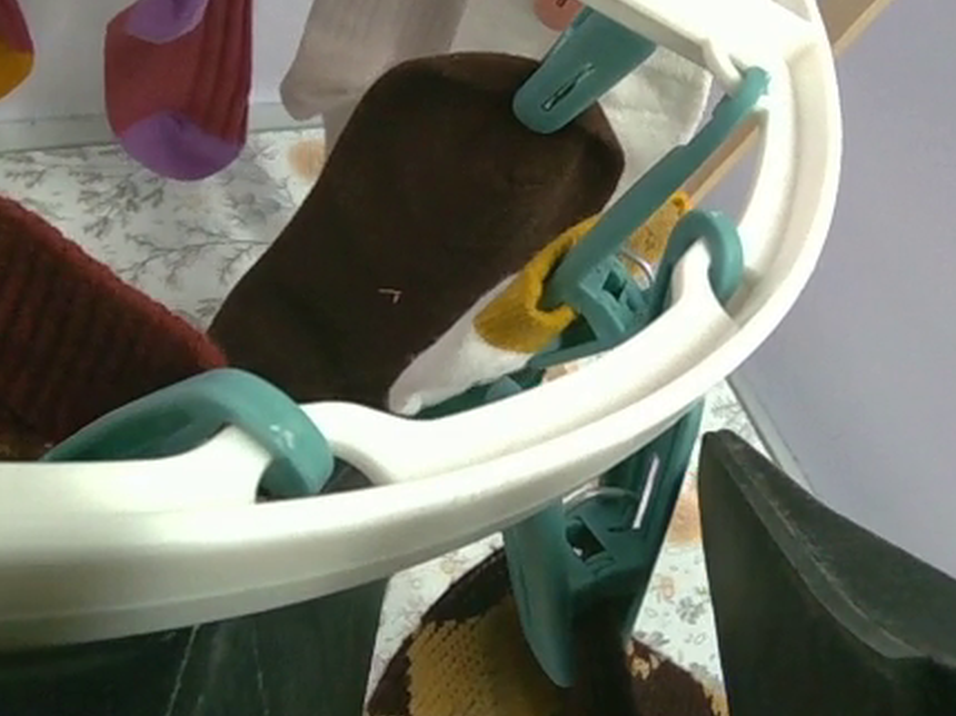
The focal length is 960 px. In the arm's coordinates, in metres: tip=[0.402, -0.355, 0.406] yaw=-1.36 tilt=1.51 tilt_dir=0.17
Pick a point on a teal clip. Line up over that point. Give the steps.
Teal clip: at (163, 425)
Spot straight below the gripper: (551, 446)
Error right in the image ≈ -0.057 m
Error up in the image ≈ -0.030 m (as if seen from straight overhead; perspective puts the point's pixel above the landing spot)
Image right, in the arm's axes = (cos(yaw), sin(yaw)) = (cos(-1.36), sin(-1.36)) = (0.209, -0.978)
Image up, in the arm's axes = (-sin(yaw), cos(yaw)) = (0.978, 0.209)
Move = error right × image right + error up × image up = -0.057 × (0.209, -0.978) + (-0.030) × (0.978, 0.209) = (-0.041, 0.049) m
Target = tip + move = (0.402, -0.355) + (-0.041, 0.049) = (0.361, -0.306) m
Distance to move = √((-0.041)² + 0.049²) = 0.064 m
Lined up before moving (within 0.02 m)? 0.064 ≥ 0.02, so no
